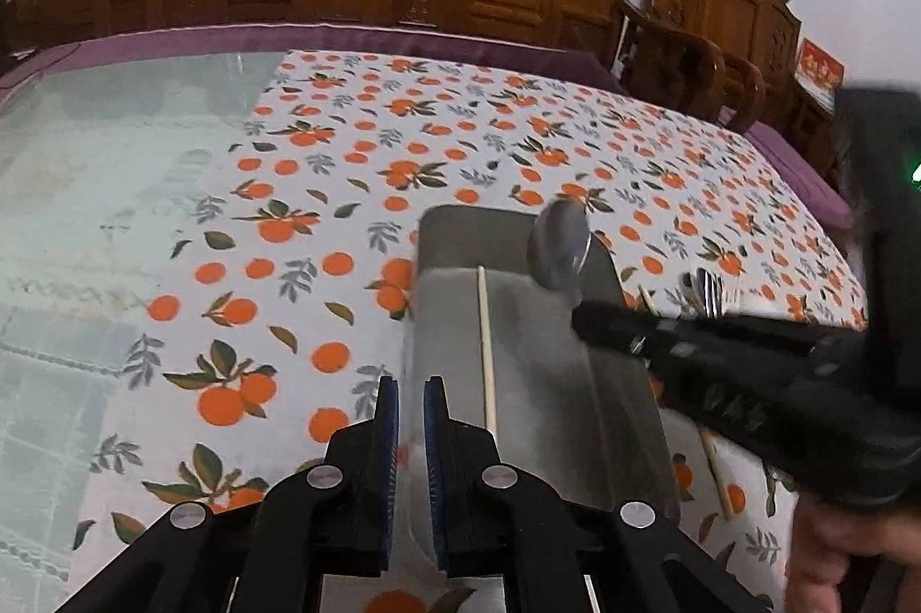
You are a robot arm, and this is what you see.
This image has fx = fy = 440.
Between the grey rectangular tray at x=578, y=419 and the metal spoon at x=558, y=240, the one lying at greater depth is the grey rectangular tray.
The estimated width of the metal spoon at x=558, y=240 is 3 cm.
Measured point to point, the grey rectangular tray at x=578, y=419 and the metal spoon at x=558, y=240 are 11 cm apart.
